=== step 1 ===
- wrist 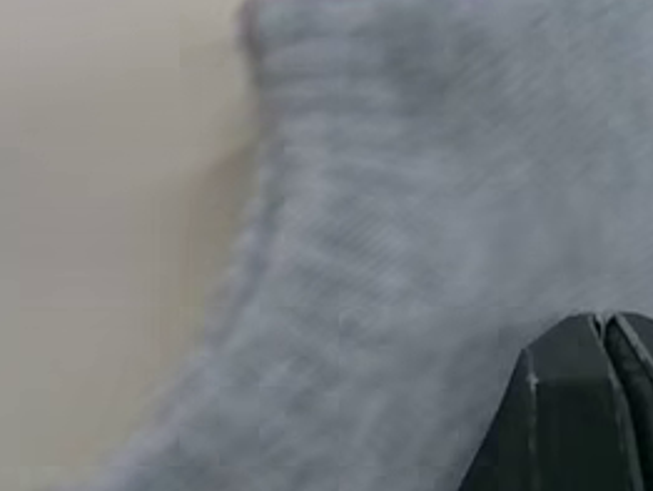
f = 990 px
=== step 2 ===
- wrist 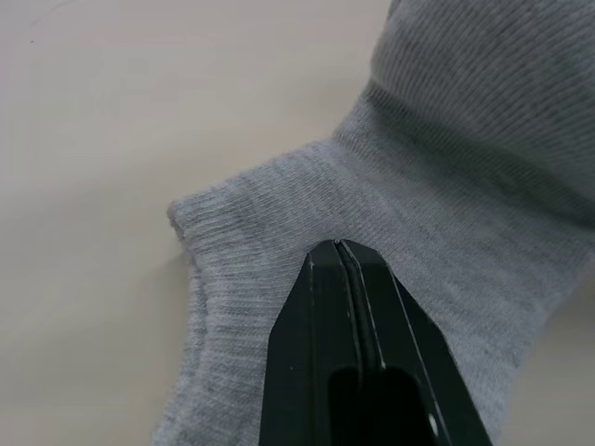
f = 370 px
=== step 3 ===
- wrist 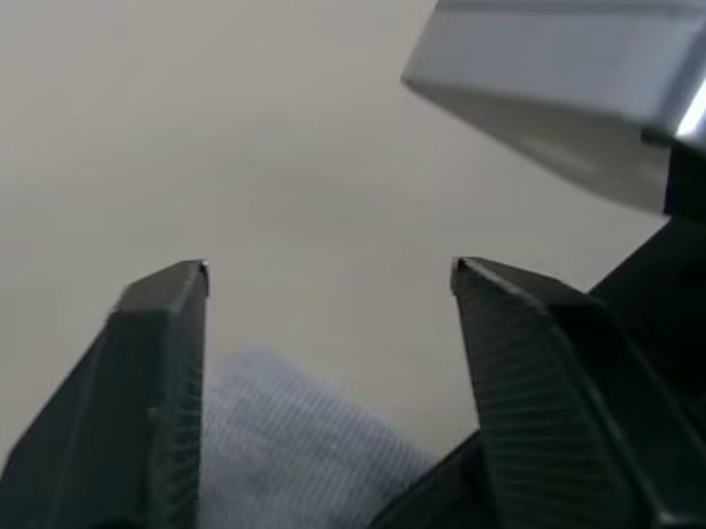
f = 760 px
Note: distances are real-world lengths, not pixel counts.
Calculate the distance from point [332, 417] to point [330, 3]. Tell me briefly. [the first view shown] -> Close to 4.1 centimeters.
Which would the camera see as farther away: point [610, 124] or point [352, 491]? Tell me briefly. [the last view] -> point [352, 491]
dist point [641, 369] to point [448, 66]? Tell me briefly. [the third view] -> I'd say 3.7 centimeters.
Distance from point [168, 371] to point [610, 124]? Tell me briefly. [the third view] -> That's roughly 4.5 centimeters.
